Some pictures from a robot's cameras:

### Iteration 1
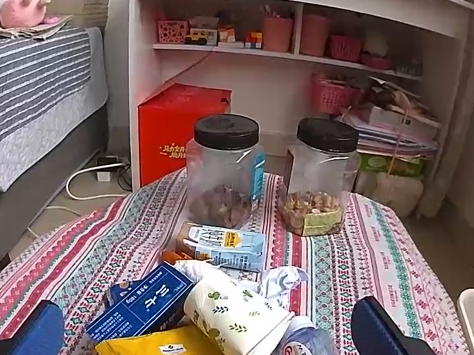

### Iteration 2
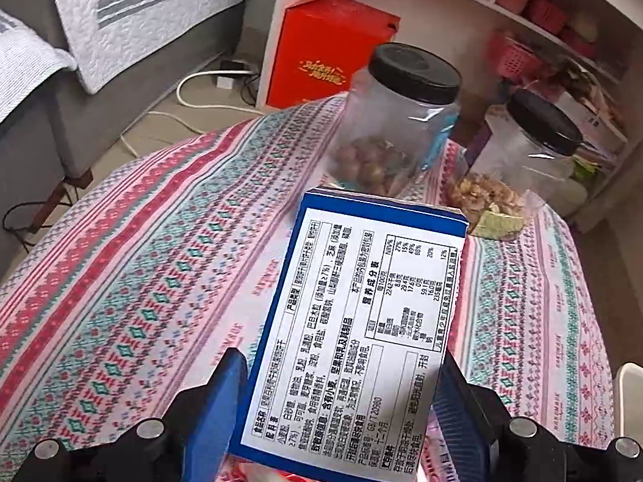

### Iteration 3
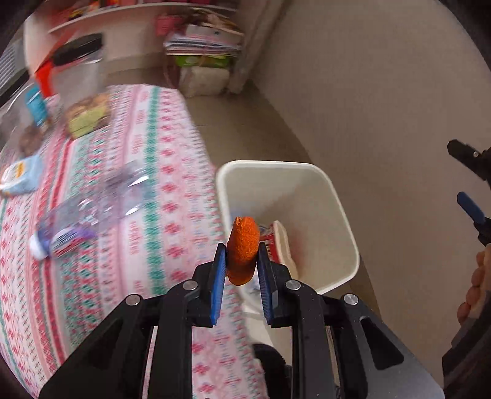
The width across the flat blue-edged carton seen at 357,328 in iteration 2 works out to 0.054 m.
